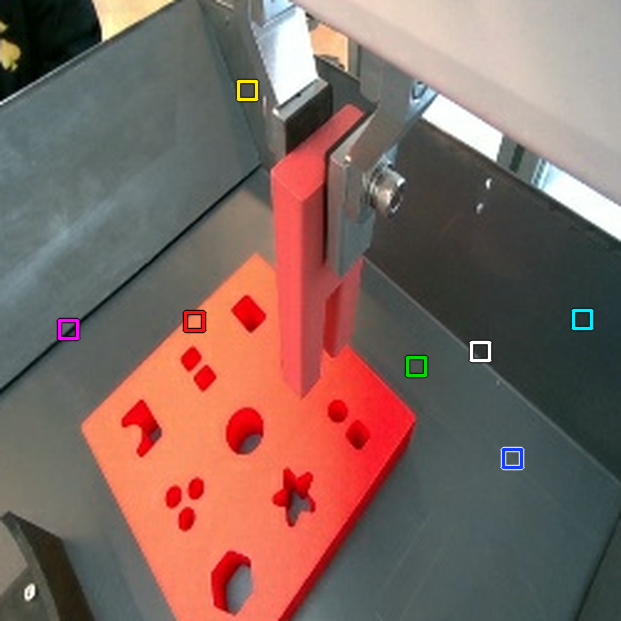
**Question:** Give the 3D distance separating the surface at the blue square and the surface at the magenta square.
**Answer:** 51.8 cm.

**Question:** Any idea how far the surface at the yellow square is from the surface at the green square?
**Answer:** 37.6 cm.

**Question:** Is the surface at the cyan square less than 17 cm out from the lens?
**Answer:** Nope.

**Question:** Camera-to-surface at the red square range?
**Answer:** 41.5 cm.

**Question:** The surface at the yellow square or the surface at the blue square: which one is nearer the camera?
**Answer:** The surface at the blue square.

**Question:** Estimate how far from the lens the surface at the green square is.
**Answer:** 43.1 cm.

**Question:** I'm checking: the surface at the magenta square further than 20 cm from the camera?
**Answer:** Yep.

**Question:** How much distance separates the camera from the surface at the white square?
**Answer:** 42.8 cm.

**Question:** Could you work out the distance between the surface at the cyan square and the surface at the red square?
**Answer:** 36.9 cm.

